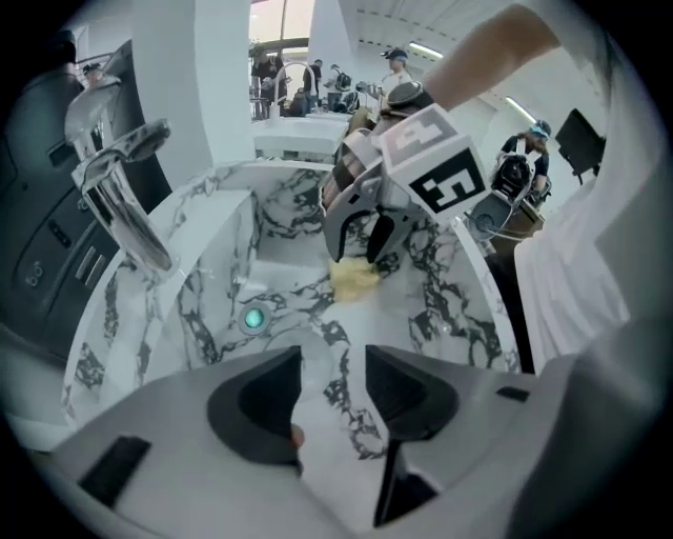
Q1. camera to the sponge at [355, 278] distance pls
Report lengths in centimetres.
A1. From where the picture was taken, the sponge at [355, 278] is about 28.7cm away.

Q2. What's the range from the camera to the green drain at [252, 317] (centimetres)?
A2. Looking through the camera, the green drain at [252, 317] is about 24.4cm away.

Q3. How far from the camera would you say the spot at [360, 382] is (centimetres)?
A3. The camera is separated from the spot at [360, 382] by 20.5cm.

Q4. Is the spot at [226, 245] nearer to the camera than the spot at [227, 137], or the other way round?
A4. From the camera's viewpoint, the closer of the spot at [227, 137] and the spot at [226, 245] is the spot at [226, 245].

